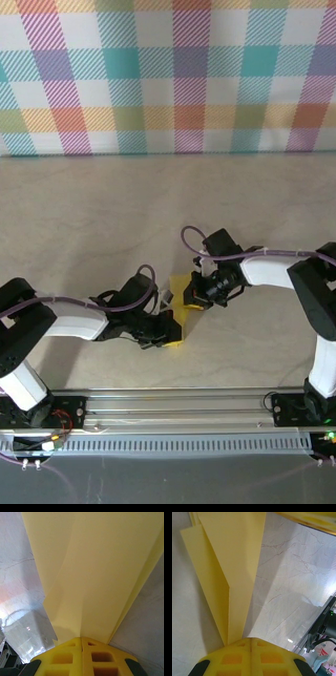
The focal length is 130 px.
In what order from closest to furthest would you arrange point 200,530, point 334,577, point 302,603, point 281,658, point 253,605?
point 200,530
point 281,658
point 253,605
point 302,603
point 334,577

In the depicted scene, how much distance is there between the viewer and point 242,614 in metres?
0.077

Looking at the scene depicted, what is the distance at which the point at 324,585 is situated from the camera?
24.6cm

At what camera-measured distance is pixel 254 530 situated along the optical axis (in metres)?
0.063

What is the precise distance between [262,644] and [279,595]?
48 mm

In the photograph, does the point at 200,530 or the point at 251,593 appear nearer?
the point at 200,530

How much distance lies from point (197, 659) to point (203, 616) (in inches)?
0.95

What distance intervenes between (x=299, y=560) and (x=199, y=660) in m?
0.110

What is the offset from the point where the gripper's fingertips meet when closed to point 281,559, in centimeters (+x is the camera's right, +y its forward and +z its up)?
(2.2, 0.5, 6.0)

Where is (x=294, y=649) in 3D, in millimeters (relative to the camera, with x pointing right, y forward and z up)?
(70, 233, -96)

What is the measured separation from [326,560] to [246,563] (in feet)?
0.571

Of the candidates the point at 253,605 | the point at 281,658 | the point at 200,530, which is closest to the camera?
the point at 200,530

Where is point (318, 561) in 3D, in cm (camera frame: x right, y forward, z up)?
(7.9, 16.8, 4.0)

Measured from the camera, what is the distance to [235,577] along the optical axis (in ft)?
0.207

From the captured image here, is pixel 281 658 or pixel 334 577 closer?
pixel 281 658

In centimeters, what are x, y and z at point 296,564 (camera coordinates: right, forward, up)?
(3.8, 12.1, 2.6)

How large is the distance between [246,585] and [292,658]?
42 millimetres

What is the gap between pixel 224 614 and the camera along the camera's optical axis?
0.067 metres

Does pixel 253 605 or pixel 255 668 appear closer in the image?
pixel 255 668

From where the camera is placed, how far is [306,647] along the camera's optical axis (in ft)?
0.997

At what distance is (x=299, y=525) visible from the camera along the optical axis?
10.1 centimetres

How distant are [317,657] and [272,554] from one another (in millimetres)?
725

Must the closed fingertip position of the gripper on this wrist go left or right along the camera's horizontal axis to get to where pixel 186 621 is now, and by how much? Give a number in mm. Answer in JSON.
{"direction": "left", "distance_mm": 26}

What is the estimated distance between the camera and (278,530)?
0.083 m

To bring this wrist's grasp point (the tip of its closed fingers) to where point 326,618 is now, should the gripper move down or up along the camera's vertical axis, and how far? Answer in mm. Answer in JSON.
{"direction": "down", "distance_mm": 25}

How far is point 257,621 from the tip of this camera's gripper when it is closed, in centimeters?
1.8

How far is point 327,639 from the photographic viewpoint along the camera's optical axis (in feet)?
1.047
